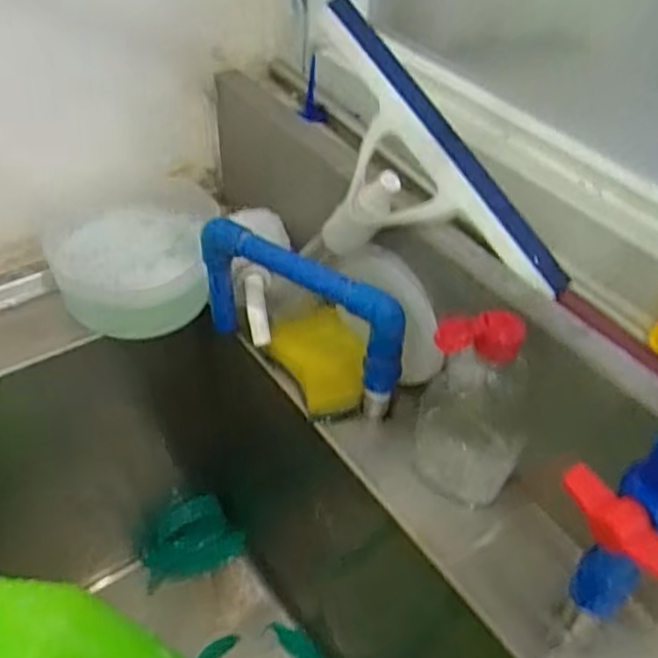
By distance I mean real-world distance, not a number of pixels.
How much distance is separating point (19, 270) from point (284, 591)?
501 millimetres

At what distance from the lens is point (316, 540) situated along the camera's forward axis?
2.847 ft

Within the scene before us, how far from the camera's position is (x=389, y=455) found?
0.577 meters

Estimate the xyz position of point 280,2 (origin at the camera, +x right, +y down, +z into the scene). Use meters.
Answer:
(-0.049, -0.330, 0.708)

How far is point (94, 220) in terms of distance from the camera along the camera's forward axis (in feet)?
2.122

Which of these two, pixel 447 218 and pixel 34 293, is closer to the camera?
pixel 447 218

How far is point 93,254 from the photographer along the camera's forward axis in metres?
0.612

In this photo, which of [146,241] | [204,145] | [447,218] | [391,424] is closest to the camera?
[447,218]

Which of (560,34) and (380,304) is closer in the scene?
(380,304)

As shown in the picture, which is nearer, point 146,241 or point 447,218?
point 447,218

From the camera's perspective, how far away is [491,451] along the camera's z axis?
1.601ft

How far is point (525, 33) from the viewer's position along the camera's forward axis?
810 millimetres

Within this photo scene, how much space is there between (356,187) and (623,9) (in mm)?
489

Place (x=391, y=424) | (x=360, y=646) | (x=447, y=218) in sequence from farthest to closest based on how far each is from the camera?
(x=360, y=646) → (x=391, y=424) → (x=447, y=218)

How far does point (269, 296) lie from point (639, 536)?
15.04 inches

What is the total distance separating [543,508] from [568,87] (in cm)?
56.0

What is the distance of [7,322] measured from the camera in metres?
0.615

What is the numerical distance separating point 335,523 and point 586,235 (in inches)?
20.20

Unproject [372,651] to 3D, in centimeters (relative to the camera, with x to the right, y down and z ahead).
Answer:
(4.9, 36.3, 78.9)

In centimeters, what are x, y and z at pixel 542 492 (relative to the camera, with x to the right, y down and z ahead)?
(14.7, 11.2, 48.0)

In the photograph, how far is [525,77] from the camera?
0.838 meters

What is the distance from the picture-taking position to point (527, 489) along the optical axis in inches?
19.05

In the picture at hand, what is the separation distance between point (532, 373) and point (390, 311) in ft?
0.336
